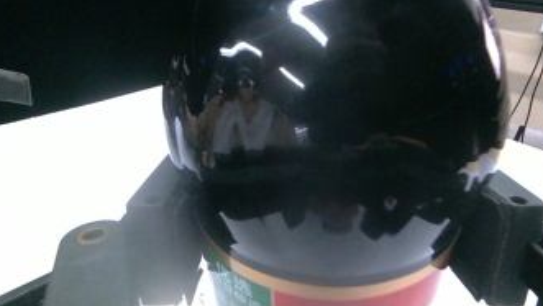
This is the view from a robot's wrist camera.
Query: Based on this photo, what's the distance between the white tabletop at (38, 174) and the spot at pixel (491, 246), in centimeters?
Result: 39.4
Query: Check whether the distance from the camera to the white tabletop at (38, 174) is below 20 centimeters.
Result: No.
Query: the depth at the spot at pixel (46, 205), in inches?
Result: 12.4
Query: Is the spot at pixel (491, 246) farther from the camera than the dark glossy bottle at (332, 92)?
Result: Yes.
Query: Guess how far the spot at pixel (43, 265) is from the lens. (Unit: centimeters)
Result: 25.8
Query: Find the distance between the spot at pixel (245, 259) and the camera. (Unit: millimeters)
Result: 67
